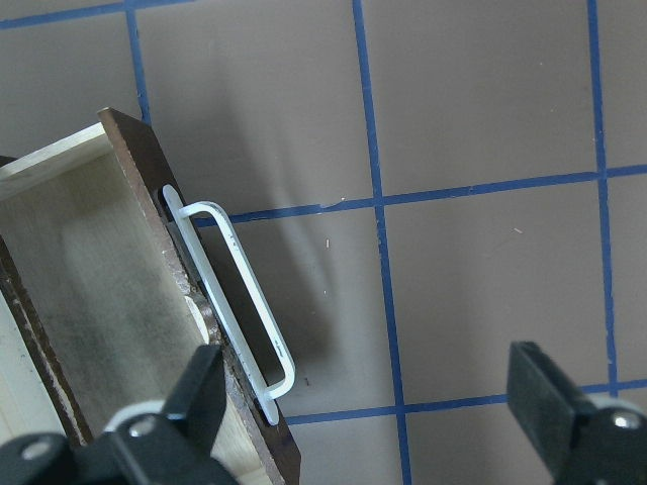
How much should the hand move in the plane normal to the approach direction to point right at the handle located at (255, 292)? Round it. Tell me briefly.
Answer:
Go 0.07 metres left and 0.04 metres down.
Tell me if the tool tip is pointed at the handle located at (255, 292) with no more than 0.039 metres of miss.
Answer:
No
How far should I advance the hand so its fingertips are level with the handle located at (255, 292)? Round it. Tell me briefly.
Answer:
Approx. 0.20 metres.
